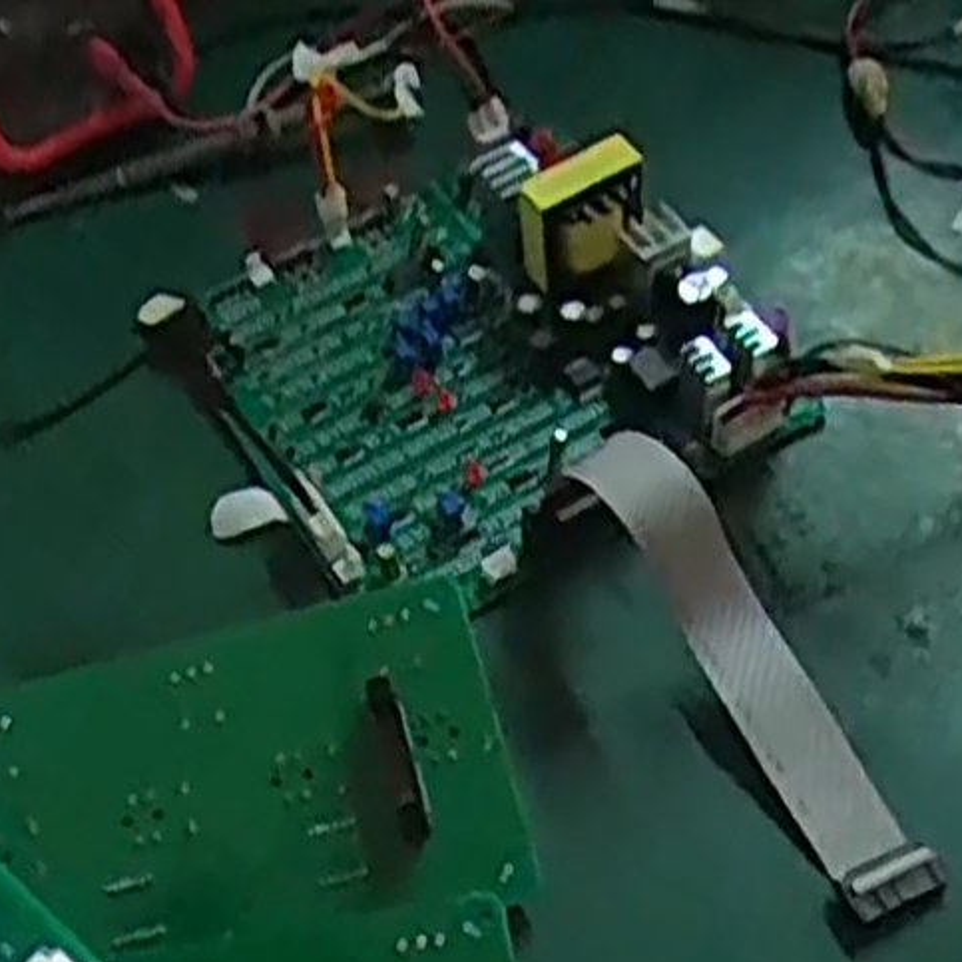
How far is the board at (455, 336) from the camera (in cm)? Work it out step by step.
Edge pixels: (266, 493), (729, 271)
True span ≈ 17.9 cm
Span in the image = √((729 − 266)² + (493 − 271)²) = 513 px
Focal length ≈ 1470 px
Distance = focal length × true span ÷ span in the image = 1470 × 17.9 ÷ 513 = 51.3 cm
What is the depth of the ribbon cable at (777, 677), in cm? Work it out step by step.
Edge pixels: (606, 439), (909, 902)
True span ≈ 16.2 cm
Span in the image = √((909 − 606)² + (902 − 439)²) = 553 px
Distance = focal length × true span ÷ span in the image = 1470 × 16.2 ÷ 553 = 43.1 cm
